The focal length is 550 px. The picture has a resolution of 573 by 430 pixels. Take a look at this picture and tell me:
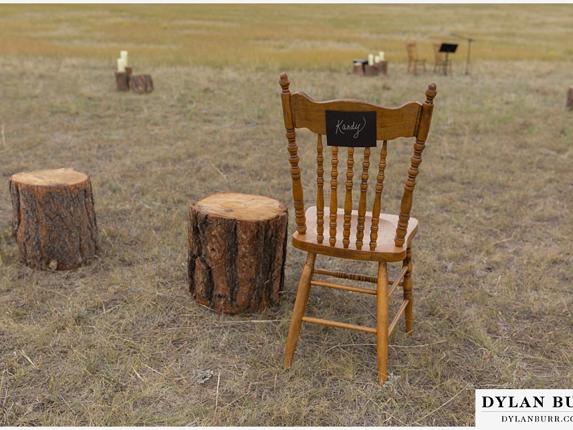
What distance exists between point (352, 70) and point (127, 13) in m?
27.6

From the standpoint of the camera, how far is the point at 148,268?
385 centimetres

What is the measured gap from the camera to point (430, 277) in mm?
3810

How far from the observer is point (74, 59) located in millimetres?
14798

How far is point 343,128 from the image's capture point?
2.37 m

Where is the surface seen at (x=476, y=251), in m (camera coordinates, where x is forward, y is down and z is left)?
(4.24, 0.28, -1.45)

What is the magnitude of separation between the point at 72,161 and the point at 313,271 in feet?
14.7

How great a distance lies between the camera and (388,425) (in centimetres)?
249

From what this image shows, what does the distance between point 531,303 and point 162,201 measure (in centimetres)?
325

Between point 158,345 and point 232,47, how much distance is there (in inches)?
694

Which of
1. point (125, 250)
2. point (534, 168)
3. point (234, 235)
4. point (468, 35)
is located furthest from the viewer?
point (468, 35)

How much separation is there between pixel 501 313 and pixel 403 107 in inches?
68.9

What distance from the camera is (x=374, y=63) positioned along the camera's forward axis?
1391 cm

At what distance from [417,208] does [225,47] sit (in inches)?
620

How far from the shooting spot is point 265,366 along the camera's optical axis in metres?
2.84

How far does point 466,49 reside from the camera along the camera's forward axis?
21276 millimetres

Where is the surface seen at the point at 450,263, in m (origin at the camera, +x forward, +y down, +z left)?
(4.01, 0.35, -1.19)

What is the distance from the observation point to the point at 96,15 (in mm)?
34754

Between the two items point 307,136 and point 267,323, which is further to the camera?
point 307,136

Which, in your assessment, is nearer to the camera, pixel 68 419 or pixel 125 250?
pixel 68 419

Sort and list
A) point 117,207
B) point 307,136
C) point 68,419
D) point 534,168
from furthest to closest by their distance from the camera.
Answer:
1. point 307,136
2. point 534,168
3. point 117,207
4. point 68,419

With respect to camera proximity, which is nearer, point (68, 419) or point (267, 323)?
point (68, 419)

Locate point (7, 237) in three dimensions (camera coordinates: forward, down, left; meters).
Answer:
(4.31, 0.17, 2.17)
